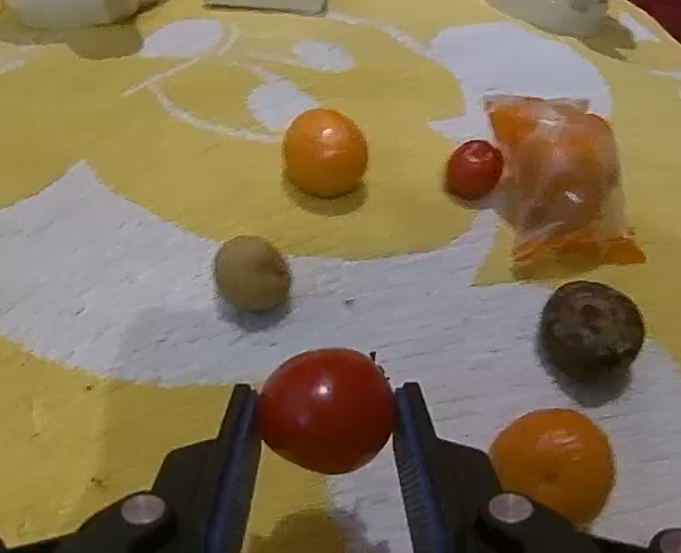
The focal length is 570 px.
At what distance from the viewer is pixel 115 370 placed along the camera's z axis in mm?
186

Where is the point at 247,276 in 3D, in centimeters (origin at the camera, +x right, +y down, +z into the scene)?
(-3.2, 0.0, 19.8)

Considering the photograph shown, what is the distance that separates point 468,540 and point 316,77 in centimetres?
29.3

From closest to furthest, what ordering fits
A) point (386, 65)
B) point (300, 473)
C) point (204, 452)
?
point (204, 452), point (300, 473), point (386, 65)

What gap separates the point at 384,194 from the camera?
0.27 meters

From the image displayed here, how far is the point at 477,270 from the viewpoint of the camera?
23.8 cm

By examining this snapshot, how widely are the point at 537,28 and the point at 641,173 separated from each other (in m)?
0.21

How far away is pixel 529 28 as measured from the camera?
43.2 centimetres

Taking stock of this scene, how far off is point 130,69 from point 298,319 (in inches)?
8.09

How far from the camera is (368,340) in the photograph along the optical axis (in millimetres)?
208

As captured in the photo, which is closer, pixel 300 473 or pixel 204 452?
pixel 204 452

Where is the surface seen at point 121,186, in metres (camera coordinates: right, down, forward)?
(-0.102, -0.041, 0.249)

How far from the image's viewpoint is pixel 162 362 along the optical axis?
19.1 centimetres

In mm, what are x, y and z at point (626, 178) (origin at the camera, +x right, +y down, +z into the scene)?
(168, -56, 301)

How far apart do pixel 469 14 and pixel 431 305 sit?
324mm

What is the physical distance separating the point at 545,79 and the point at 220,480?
0.37m

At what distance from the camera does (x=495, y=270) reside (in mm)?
239

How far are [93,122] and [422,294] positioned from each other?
19.5cm

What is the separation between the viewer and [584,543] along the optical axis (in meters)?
0.07

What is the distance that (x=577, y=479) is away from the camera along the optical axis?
0.471 feet

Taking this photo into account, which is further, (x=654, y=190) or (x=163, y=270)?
(x=654, y=190)

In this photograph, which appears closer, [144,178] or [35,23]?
[144,178]

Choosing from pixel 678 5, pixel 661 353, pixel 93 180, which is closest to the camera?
pixel 661 353
